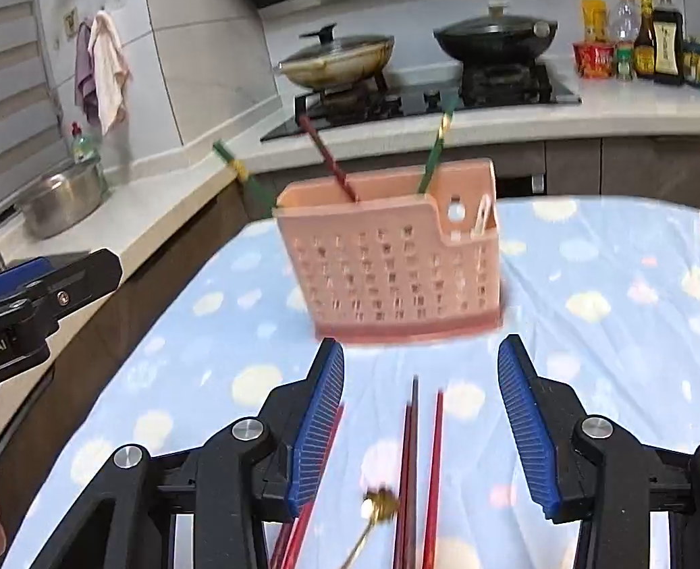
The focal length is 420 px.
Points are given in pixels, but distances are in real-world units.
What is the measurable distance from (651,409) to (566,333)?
11.1cm

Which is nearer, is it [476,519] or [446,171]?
[476,519]

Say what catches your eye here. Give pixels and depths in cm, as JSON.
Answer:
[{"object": "spoon", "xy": [351, 555], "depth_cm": 23.5}, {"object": "chopsticks", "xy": [409, 521], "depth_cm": 24.4}]

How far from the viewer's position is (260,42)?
1228 millimetres

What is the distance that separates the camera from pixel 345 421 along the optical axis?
330 millimetres

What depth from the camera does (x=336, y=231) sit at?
33.4 cm

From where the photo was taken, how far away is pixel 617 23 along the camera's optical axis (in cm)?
89.3

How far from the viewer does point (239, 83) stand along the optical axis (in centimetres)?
114.0

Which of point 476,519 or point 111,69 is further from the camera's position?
point 111,69

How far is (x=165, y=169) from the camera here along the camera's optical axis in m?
0.963

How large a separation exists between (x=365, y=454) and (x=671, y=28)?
3.778ft

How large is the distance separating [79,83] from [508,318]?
1.097 m

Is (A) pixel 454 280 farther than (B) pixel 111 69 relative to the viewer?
No

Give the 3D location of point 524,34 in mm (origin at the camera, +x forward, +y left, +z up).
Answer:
(738, -366, 546)

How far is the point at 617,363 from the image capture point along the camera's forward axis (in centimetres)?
29.3

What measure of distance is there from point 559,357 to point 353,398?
17.9cm

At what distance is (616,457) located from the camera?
61 mm

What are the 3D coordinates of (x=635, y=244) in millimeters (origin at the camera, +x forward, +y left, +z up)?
(410, -335, 43)
